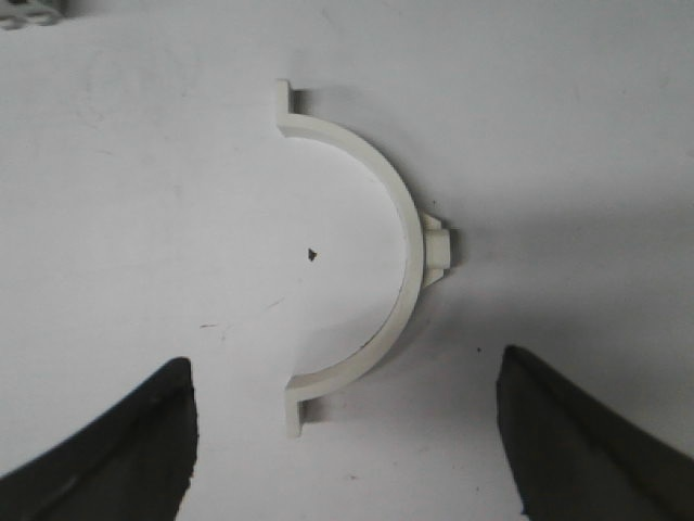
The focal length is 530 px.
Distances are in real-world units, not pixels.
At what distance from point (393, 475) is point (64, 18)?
0.263m

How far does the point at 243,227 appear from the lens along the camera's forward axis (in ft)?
0.819

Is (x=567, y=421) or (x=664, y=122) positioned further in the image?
(x=664, y=122)

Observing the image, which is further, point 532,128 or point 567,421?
point 532,128

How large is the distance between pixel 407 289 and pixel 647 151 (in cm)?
12.9

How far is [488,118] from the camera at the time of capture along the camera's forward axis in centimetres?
24.8

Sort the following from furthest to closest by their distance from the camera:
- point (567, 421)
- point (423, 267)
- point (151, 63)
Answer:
point (151, 63), point (423, 267), point (567, 421)

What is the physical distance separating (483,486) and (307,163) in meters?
0.167

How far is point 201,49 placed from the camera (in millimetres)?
254

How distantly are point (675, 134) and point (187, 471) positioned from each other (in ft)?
0.817

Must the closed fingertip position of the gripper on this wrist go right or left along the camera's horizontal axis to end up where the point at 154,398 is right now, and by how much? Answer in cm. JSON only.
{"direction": "left", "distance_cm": 3.6}

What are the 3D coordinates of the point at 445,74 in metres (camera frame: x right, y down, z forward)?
(0.047, -0.081, 0.250)

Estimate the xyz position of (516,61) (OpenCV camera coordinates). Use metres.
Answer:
(0.080, -0.086, 0.249)

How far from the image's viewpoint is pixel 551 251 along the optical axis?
0.805 ft

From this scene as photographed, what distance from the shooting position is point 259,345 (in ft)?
0.812

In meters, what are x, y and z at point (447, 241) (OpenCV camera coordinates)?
(0.045, -0.003, 0.232)

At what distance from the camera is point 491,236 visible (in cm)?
24.7

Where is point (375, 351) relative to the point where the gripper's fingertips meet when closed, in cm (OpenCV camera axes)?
(1.1, 1.2, 11.1)

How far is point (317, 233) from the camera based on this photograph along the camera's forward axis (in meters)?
0.249

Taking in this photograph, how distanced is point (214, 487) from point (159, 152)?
15.7 centimetres

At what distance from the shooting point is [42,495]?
67 mm

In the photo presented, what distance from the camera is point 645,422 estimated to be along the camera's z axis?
0.241 meters

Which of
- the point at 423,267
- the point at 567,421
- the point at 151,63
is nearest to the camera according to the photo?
the point at 567,421

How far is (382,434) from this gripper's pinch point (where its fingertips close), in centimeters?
13.9

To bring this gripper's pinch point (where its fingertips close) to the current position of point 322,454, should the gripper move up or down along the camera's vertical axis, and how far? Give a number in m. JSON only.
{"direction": "down", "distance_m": 0.062}

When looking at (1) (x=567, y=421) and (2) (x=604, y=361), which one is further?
(2) (x=604, y=361)

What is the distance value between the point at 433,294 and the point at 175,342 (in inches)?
4.79
